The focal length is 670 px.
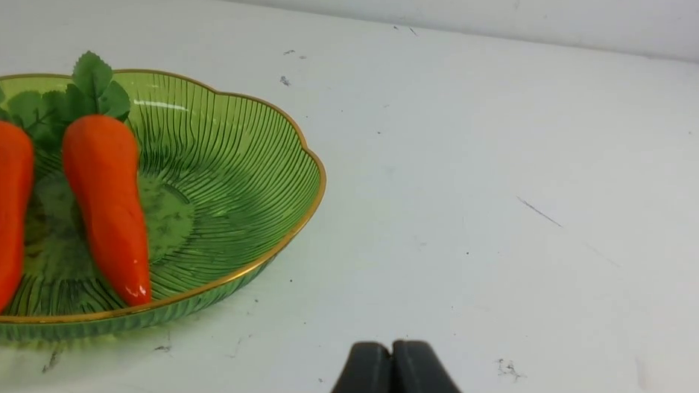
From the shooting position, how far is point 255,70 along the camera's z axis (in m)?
0.59

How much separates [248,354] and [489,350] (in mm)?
119

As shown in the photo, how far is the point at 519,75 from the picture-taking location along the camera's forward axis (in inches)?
25.74

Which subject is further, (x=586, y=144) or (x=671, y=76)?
(x=671, y=76)

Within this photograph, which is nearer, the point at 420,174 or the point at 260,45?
the point at 420,174

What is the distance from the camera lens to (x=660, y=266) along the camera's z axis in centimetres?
41.3

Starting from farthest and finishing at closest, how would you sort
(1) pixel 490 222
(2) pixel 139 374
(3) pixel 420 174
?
(3) pixel 420 174
(1) pixel 490 222
(2) pixel 139 374

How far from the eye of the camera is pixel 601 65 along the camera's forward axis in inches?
27.73

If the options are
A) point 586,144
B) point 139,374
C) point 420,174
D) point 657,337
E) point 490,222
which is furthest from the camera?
point 586,144

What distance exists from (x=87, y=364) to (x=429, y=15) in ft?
1.80

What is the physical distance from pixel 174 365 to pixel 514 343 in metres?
0.17

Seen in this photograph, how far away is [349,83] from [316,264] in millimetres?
257

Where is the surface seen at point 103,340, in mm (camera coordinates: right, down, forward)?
(-114, 67, 316)

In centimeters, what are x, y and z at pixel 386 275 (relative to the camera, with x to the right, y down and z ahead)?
(2.1, 4.4, 37.8)

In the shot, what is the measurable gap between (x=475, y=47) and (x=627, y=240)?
33.1 centimetres

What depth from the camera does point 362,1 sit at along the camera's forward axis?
0.73 meters

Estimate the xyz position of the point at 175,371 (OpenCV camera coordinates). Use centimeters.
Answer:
(-7.8, 7.9, 30.4)

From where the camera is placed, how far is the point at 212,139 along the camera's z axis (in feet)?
1.47

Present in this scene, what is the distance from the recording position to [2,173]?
0.36 m

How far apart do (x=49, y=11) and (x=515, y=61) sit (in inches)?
17.71

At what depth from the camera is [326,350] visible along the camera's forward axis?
1.065ft

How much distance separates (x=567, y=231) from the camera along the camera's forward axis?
43.5 cm

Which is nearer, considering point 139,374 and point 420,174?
point 139,374
